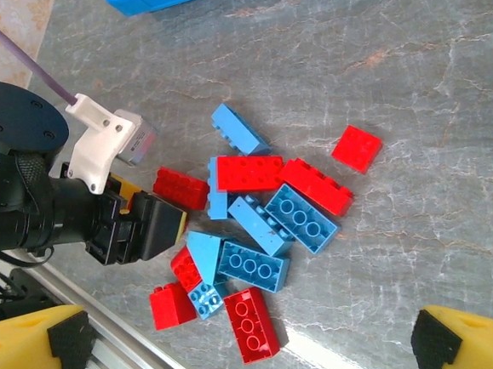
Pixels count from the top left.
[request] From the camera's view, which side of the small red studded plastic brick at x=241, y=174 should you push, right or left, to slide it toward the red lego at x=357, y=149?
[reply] Left.
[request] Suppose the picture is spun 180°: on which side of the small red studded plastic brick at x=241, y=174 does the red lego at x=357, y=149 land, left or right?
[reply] Left.
